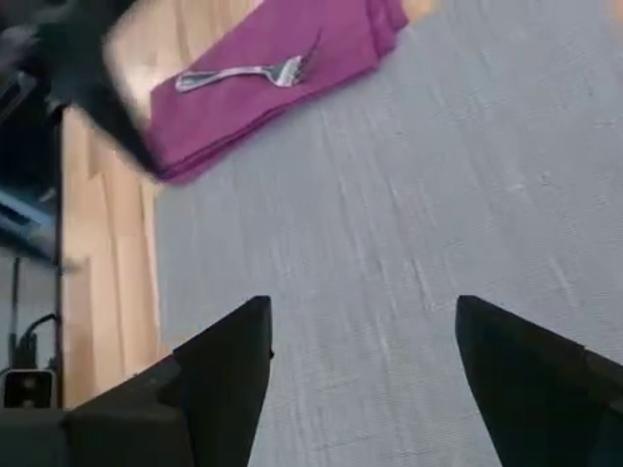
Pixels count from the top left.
The range from the camera to the steel fork at pixel [243, 74] is thirty-six centimetres.
Compared with the jaws, the steel fork at pixel [243, 74] is off to the left.
